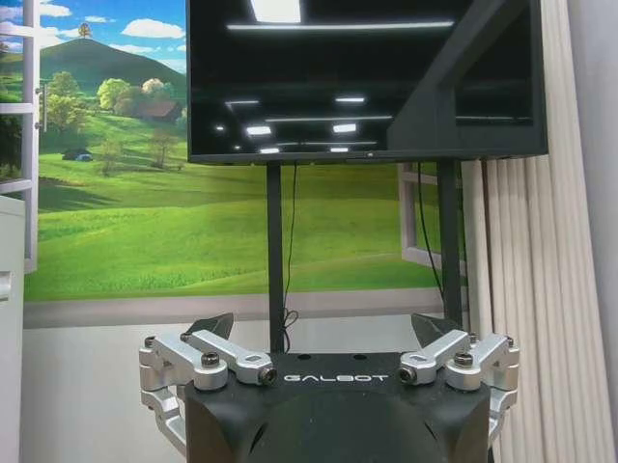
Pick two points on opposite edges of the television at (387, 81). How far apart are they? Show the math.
Physical size ≈ 95.7 cm
Endpoints: (188, 81), (542, 81)
Size in the image = 542 − 188 = 354 px
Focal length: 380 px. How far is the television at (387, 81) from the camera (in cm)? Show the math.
Distance = focal length × physical size / size in the image = 380 × 95.7 / 354 = 102.7 cm
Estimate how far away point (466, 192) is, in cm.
118.5
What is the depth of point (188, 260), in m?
1.207
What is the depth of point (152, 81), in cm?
123.4
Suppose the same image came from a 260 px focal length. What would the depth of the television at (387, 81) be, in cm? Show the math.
Distance = focal length × physical size / size in the image = 260 × 95.7 / 354 = 70.3 cm
